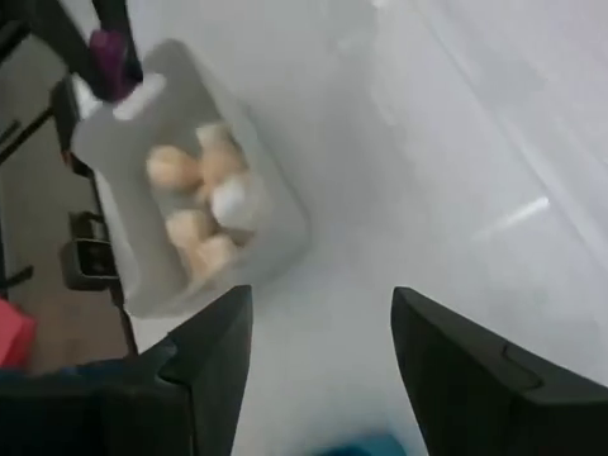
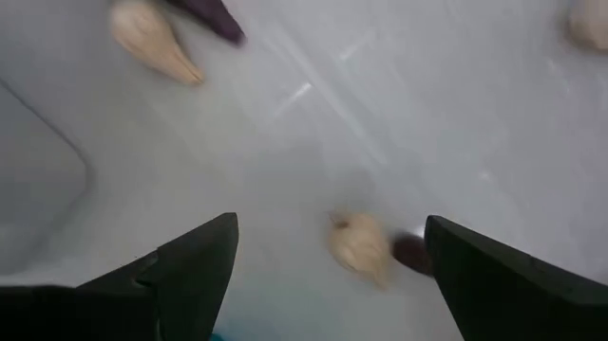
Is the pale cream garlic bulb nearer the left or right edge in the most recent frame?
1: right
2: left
2
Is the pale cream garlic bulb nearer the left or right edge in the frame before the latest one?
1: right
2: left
2
